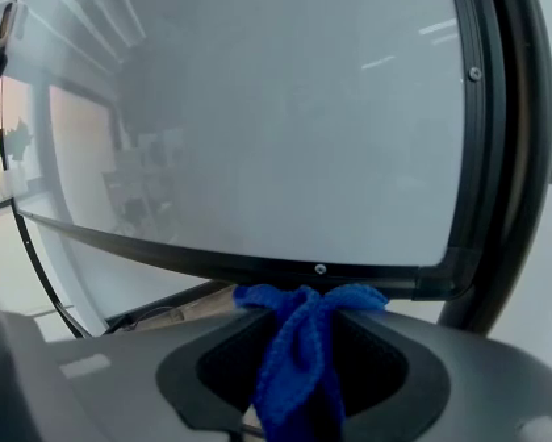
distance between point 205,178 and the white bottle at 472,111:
Not in frame
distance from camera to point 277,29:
6 cm
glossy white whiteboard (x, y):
276,66
